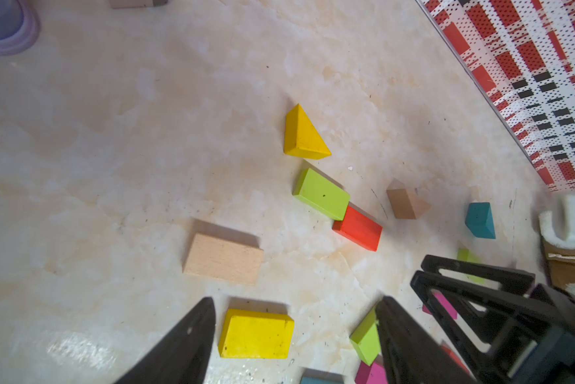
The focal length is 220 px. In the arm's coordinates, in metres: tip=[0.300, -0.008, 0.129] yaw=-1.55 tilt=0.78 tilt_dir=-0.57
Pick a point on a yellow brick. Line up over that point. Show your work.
Yellow brick: pixel (256, 333)
Where the gripper would land: (235, 267)
Error right in the image ~ 0.020 m
Error up in the image ~ -0.052 m
Image right, in the arm's axes = (cos(yaw), sin(yaw)) = (cos(-1.55), sin(-1.55)) = (0.021, -1.000)
Image up, in the arm's axes = (-sin(yaw), cos(yaw)) = (1.000, 0.021)
Move = error right * image right + error up * image up = 0.020 * (0.021, -1.000) + (-0.052) * (1.000, 0.021) = (-0.052, -0.021) m
Target = tip + move = (0.300, -0.008) + (-0.052, -0.021) = (0.248, -0.029) m
Length of the move = sqrt((-0.052)**2 + (-0.021)**2) = 0.056 m
Lined up already (within 0.02 m)? 0.056 >= 0.02, so no
